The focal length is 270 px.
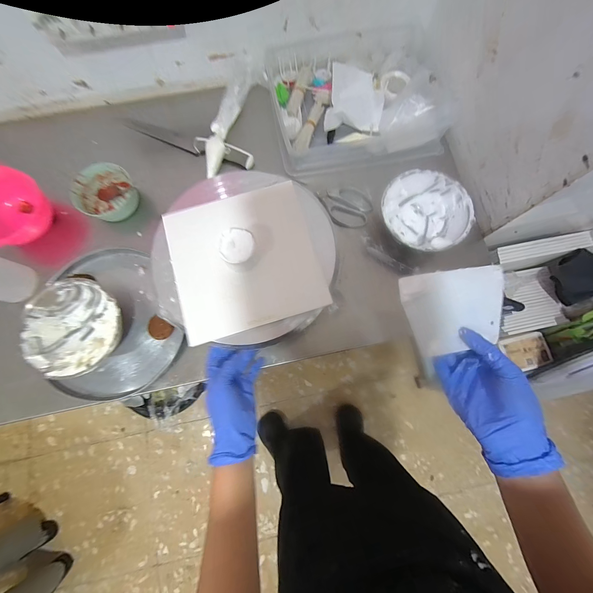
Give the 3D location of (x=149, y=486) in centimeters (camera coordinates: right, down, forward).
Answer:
(-62.2, 80.3, 112.2)

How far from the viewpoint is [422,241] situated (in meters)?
0.556

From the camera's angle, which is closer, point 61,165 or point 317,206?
point 317,206

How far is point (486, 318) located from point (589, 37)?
15.26 inches

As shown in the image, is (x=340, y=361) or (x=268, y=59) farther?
(x=340, y=361)

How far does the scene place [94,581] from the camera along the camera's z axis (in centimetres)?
104.9

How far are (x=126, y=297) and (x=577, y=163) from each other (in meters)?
0.787

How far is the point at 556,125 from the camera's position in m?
0.390

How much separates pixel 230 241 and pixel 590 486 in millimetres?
1726

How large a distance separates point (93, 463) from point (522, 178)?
5.535 feet

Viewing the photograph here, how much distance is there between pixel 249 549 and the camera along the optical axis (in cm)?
29.7

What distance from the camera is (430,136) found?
0.570 meters

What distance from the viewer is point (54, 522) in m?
1.085

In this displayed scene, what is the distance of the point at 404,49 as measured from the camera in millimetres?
621

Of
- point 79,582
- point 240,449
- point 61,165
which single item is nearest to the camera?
point 240,449

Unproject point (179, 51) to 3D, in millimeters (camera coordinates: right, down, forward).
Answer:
(-247, -518, 563)

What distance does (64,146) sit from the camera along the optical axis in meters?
0.672

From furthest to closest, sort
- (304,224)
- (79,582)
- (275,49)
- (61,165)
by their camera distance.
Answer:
(79,582) > (61,165) > (275,49) > (304,224)

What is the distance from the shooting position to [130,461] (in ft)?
3.683

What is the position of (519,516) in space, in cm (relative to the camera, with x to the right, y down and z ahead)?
(21.9, 21.6, 26.1)

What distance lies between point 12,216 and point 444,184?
0.881 metres

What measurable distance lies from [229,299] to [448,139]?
24.17 inches

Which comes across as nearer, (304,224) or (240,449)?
(240,449)
